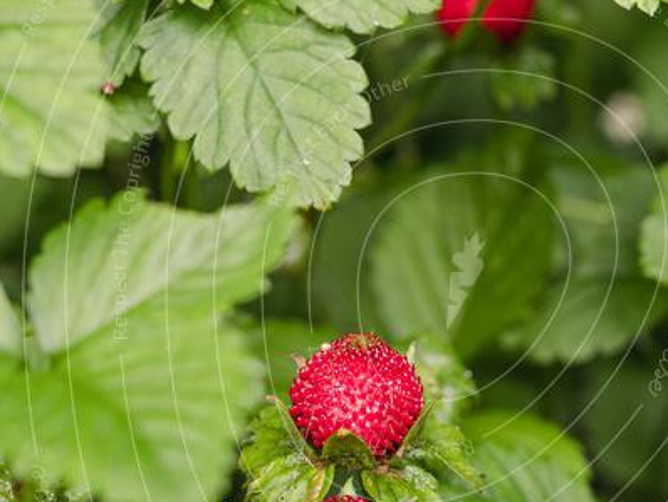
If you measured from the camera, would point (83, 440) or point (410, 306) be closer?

point (83, 440)

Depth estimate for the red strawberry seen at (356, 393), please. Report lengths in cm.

19.1

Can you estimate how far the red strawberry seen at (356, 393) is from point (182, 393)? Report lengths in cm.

1.9

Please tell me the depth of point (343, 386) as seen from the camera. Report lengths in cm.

19.1

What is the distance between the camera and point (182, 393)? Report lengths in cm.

17.9

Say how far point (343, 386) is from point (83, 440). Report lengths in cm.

2.7

